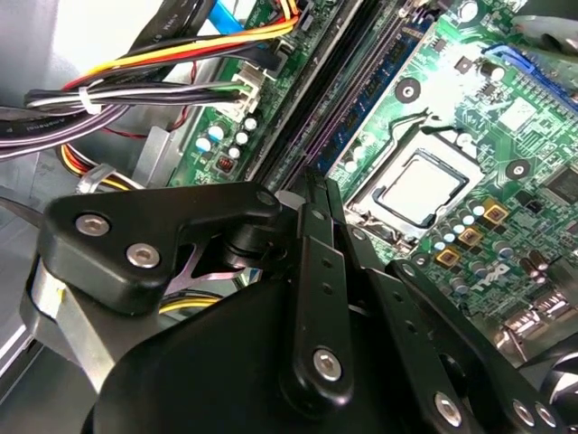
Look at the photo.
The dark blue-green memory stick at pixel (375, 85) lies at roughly 16.8 centimetres from the camera.
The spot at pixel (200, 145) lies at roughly 18.5 centimetres from the camera.
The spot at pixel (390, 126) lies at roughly 18.0 centimetres from the camera.
